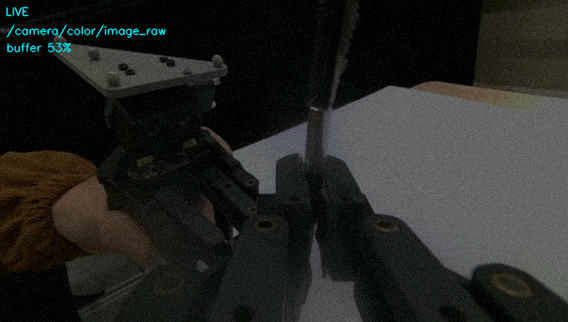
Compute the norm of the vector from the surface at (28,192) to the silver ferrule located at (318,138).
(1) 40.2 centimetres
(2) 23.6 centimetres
(2) 23.6 centimetres

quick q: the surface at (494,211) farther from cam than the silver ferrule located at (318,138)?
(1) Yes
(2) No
(1) Yes

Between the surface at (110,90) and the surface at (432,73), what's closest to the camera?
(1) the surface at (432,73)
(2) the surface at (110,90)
(2) the surface at (110,90)

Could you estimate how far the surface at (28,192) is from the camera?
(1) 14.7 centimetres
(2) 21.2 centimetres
(2) 21.2 centimetres

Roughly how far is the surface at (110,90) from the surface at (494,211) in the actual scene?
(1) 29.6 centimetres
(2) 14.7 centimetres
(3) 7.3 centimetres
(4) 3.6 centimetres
(1) 29.6 centimetres

